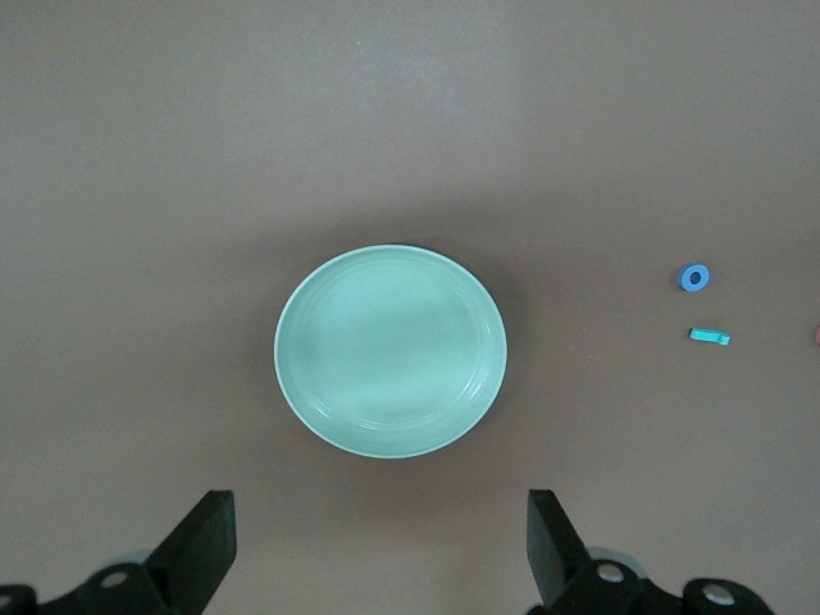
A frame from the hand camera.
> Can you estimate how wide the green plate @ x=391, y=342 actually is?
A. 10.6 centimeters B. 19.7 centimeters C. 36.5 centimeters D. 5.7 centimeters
B
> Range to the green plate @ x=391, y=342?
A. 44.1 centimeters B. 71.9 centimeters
A
